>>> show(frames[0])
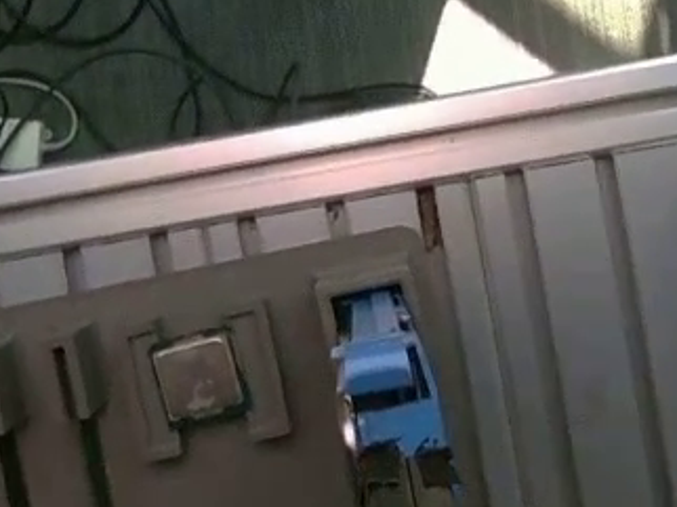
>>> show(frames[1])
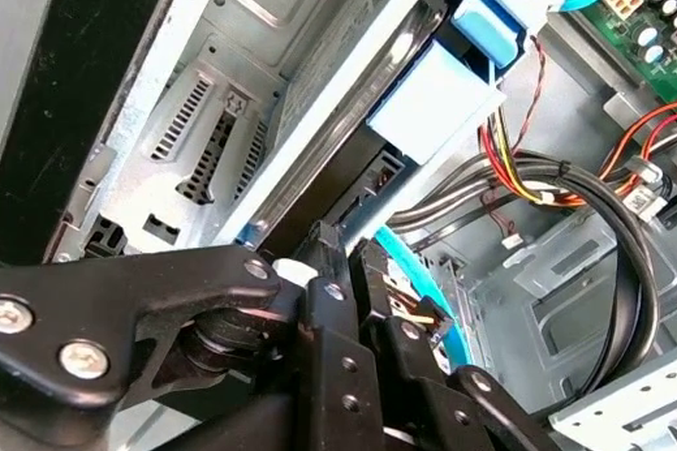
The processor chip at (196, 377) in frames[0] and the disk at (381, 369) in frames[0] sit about 164 mm from each other.
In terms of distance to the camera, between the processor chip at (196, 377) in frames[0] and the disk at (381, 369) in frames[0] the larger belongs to the processor chip.
